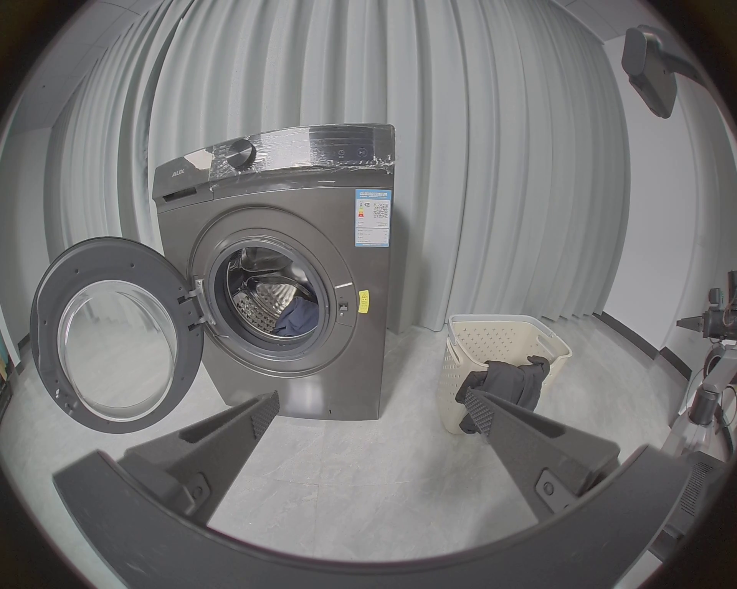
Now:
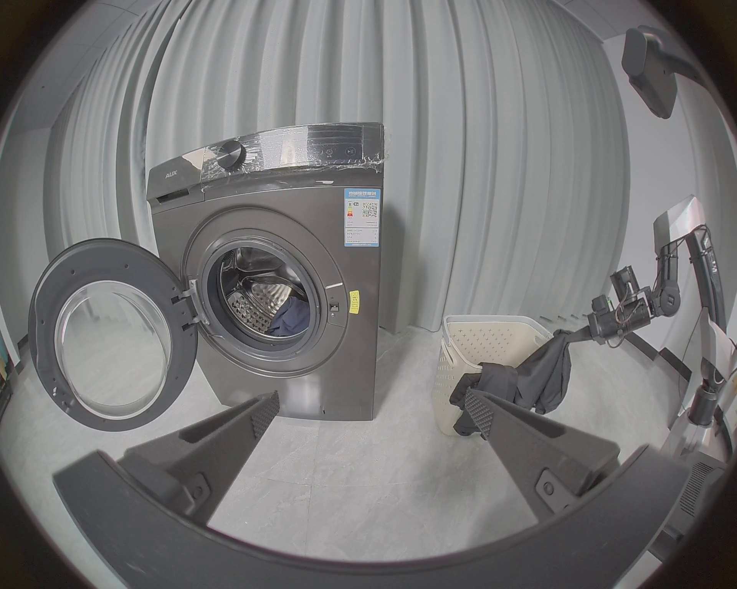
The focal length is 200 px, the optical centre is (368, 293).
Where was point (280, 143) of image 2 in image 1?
[290, 144]
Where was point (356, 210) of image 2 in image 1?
[367, 210]
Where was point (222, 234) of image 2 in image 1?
[230, 233]
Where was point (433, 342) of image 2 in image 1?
[436, 342]
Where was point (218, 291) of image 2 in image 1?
[225, 291]
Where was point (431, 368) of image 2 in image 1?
[435, 368]
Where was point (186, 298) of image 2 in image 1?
[192, 298]
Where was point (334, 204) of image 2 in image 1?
[345, 204]
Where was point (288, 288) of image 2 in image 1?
[293, 288]
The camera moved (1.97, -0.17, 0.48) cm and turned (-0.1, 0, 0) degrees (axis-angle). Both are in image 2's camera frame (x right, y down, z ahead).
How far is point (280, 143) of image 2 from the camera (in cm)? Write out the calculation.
In image 1: (290, 144)
Lens distortion: too large to triangulate
Depth by eye ≈ 30.1 cm
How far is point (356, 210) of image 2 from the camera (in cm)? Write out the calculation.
In image 1: (367, 210)
Lens distortion: small
Corrected for the turn = (367, 210) rotated by (0.1, 0, 0) degrees = (367, 210)
Parallax in x = 367 - 356 = 11 px
Pixels from centre = 367 - 368 = -1 px
Depth = (focal length * move right - pixels from centre * move ahead) / parallax = (200 * 1.97 - (-1) * 0.48) / 11 = (394 - (-0.48)) / 11 = 394.48 / 11 = 35.9 cm
